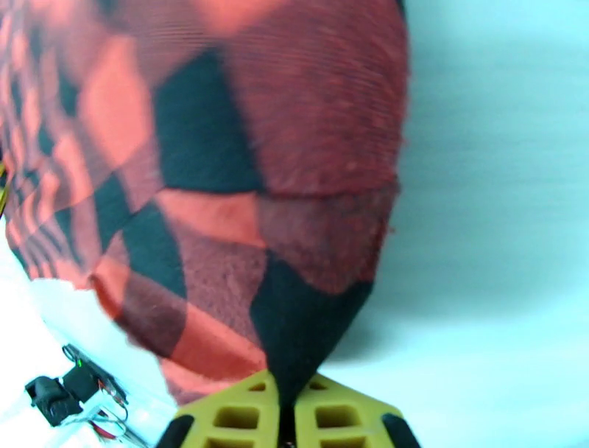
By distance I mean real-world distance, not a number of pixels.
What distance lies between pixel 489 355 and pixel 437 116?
0.09 metres

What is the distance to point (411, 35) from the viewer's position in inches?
2.49

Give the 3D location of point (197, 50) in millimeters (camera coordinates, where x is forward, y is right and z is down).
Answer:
(80, -29, -55)

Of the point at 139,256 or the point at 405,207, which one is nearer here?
the point at 405,207

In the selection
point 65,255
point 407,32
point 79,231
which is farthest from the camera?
point 65,255

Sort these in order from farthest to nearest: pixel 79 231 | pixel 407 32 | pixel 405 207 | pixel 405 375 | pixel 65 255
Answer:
pixel 65 255 > pixel 79 231 > pixel 405 375 > pixel 405 207 > pixel 407 32

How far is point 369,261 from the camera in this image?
0.310ft

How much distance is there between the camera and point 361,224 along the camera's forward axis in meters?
0.09

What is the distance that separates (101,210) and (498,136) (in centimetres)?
17.5

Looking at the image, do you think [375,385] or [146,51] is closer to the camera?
[146,51]

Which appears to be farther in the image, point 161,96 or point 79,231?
point 79,231

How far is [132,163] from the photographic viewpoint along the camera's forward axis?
114mm

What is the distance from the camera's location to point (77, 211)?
160 mm

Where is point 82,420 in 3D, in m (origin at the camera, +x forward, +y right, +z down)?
(0.569, -0.599, 0.547)

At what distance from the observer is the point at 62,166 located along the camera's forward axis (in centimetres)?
14.9

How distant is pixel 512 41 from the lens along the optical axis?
51 millimetres

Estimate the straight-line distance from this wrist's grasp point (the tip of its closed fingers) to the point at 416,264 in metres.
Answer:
0.05

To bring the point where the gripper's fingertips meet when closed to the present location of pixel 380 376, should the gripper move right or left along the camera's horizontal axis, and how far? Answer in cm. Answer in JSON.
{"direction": "right", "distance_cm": 3.5}

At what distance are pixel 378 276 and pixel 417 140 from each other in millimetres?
46

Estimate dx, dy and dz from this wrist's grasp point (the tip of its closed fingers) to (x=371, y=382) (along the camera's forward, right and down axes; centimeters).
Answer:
(3.2, 3.3, 2.0)

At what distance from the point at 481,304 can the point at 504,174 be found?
0.04 m

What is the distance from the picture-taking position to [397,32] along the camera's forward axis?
63 millimetres

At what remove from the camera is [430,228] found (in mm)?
84

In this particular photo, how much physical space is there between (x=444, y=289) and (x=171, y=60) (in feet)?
0.38

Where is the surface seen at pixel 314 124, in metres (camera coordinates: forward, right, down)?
(0.079, 0.006, -0.027)

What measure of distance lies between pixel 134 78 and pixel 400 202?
0.10m

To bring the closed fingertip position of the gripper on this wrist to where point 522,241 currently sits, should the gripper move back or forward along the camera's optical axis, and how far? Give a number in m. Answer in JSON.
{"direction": "back", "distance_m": 0.018}
